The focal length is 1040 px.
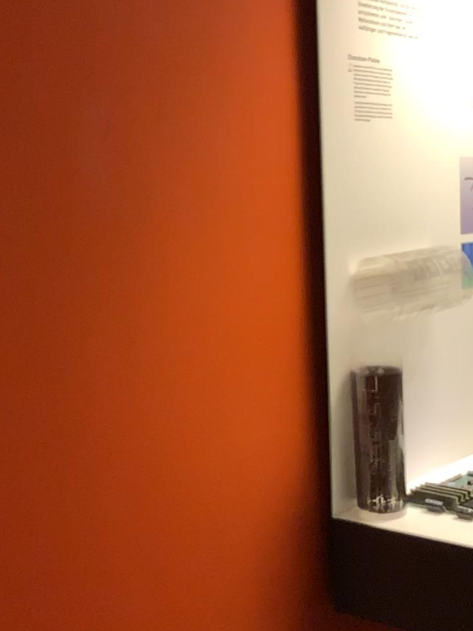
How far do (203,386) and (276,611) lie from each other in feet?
1.29

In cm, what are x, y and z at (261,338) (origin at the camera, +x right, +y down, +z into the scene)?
(4, 3, 156)

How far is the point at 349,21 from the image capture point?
165cm

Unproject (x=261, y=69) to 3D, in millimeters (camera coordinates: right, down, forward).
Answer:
(37, -358, 1515)

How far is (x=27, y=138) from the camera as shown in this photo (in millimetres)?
1209

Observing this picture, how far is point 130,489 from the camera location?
135 cm

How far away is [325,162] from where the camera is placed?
1.60 m

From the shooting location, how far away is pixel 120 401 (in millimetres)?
1338

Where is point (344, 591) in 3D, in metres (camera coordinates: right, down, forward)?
(0.17, 0.44, 1.68)

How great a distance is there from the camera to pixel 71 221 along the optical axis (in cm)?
127

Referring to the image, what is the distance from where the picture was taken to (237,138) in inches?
58.6

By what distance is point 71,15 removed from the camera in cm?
125

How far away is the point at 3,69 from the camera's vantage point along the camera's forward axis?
1.17 m

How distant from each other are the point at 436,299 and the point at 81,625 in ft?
2.75
